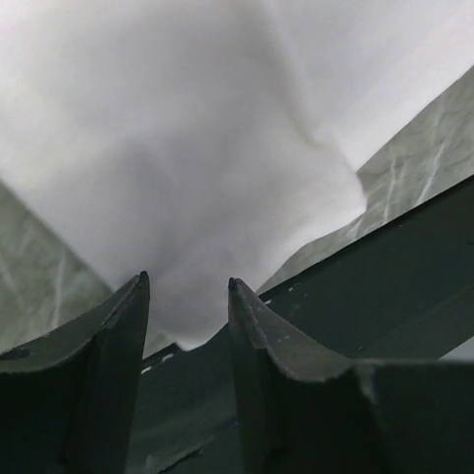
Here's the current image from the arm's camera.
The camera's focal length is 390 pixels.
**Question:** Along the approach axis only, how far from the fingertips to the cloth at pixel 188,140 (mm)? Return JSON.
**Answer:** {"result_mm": 35}

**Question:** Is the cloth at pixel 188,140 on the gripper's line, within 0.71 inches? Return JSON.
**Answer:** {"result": false}

